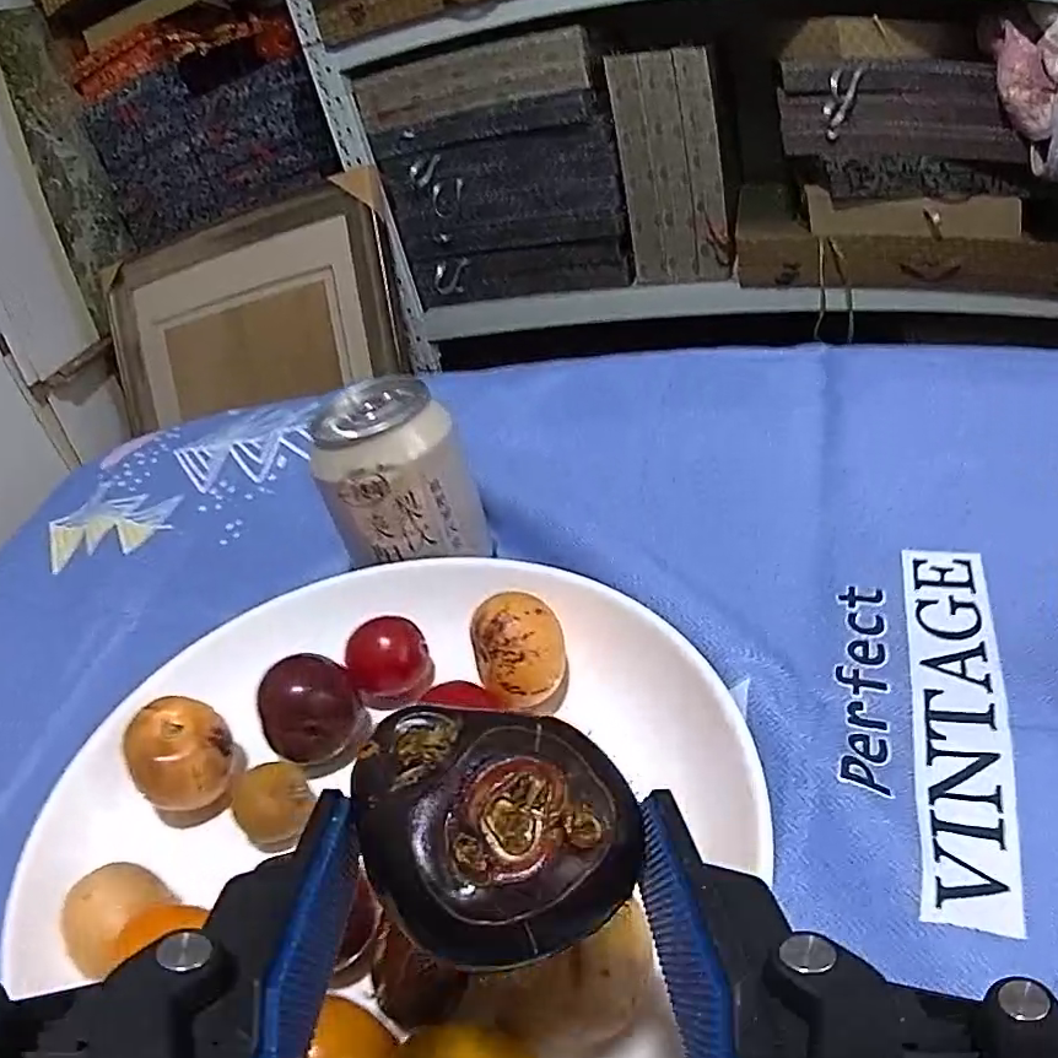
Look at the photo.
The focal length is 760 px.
**Question:** If y coordinates were measured upward from the bottom edge of the photo, which of the red fruit @ (x=388, y=663) or the dark fruit @ (x=497, y=824) would have the larger y?
1. the red fruit
2. the dark fruit
**Answer:** 1

**Question:** Would a camera move just long enough to touch the dark fruit @ (x=497, y=824) be too short to touch the red fruit @ (x=388, y=663)?
1. yes
2. no
**Answer:** 1

